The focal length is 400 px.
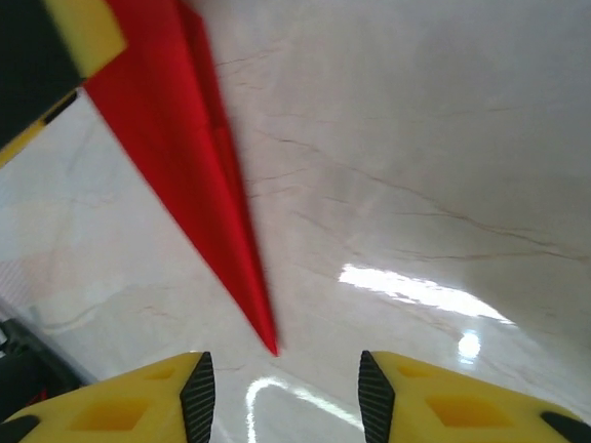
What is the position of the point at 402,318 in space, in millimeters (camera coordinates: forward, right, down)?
(125, 33, 30)

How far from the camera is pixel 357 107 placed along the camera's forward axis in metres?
0.118

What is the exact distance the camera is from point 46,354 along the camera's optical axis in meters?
0.396

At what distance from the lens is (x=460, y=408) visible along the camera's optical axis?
0.070 m

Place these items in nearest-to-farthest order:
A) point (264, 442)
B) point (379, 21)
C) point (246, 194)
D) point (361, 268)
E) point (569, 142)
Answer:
point (569, 142) → point (379, 21) → point (361, 268) → point (246, 194) → point (264, 442)

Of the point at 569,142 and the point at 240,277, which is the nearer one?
the point at 569,142

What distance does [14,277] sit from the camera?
432 millimetres

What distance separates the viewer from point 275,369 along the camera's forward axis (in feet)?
0.560

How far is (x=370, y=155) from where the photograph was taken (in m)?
0.119

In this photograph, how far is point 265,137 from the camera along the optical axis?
0.473ft

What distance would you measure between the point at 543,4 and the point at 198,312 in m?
0.177

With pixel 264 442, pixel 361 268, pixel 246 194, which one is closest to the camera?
pixel 361 268

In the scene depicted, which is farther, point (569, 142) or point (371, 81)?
point (371, 81)

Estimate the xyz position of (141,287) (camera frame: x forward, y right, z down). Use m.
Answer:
(0.235, -0.091, 0.039)

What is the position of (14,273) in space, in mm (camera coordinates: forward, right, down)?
(427, -308, 57)

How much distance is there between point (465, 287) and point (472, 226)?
0.017m

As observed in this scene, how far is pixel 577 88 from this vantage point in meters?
0.085

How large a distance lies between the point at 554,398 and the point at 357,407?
6.4 cm

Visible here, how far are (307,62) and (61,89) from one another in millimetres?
70

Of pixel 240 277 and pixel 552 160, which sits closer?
pixel 552 160

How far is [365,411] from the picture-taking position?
0.287 ft

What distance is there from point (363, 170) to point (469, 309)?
0.049 meters
